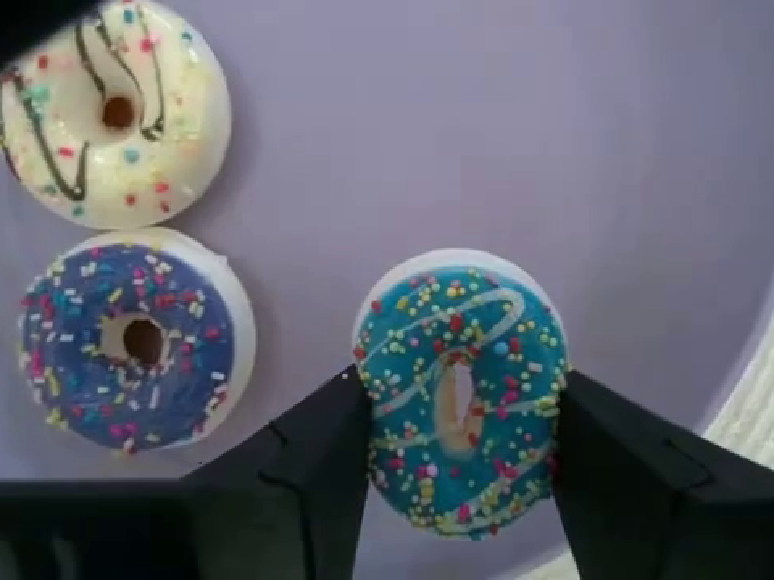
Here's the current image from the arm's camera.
[request] Work out how long the tiny blue-iced donut at pixel column 460, row 323 is. Use cm. Return JSON.
[reply] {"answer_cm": 5.1}
[request] To grasp the tiny blue-iced donut at pixel column 460, row 323, what opening width is needed, in cm? Return JSON.
[reply] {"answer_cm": 3.3}
[request] Depth of the tiny blue-iced donut at pixel column 460, row 323 from the viewer, in cm? Return JSON.
[reply] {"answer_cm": 8.9}
